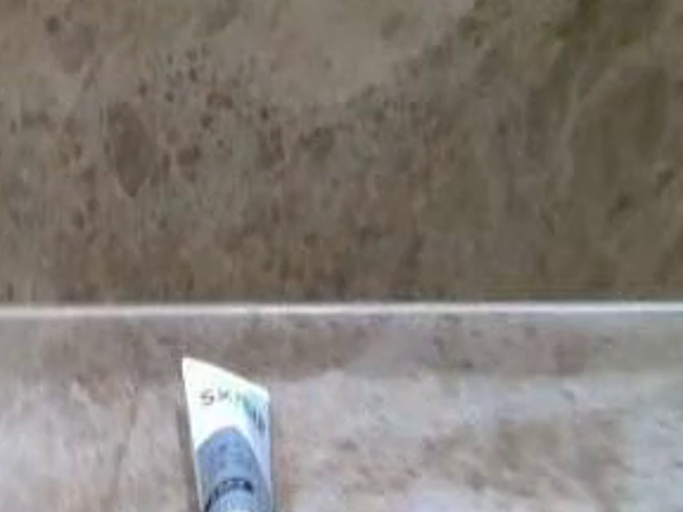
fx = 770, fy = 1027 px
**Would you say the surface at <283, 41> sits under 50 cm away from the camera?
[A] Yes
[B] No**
A

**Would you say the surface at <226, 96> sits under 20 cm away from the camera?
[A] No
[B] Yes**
A

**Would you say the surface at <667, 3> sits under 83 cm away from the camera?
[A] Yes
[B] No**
A

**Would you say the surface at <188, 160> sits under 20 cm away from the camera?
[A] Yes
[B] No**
B

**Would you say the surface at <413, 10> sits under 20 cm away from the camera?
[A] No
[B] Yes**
A

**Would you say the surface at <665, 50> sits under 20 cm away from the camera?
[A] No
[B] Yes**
A

